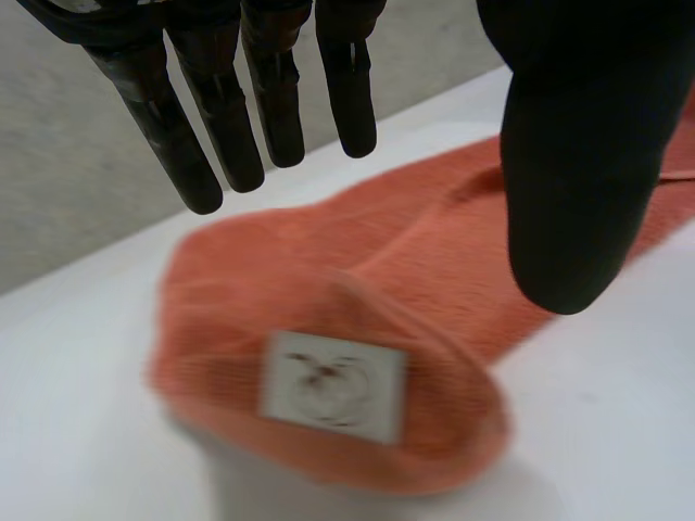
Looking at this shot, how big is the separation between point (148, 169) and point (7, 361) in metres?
0.333

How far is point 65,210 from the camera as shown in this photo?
0.578m

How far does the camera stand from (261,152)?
683 millimetres

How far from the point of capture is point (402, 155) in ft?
1.694

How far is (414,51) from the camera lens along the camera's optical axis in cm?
76.1

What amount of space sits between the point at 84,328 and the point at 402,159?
37.1 cm

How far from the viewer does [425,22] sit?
75.5 cm

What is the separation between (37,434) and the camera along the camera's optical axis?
10.28 inches

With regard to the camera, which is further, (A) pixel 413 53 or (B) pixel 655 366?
(A) pixel 413 53

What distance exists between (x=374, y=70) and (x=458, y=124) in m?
0.250

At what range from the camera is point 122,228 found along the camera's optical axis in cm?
61.8

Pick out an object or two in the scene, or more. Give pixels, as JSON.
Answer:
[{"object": "small white label", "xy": [335, 386]}]

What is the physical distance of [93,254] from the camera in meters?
0.591

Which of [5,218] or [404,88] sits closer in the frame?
[5,218]

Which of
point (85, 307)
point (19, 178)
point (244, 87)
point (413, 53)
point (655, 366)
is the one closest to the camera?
point (655, 366)

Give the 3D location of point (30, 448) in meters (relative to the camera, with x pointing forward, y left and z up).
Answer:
(0.252, 0.189, -0.110)

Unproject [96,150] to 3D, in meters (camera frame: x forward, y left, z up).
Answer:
(0.575, 0.343, 0.155)

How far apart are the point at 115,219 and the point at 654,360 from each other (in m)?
0.641
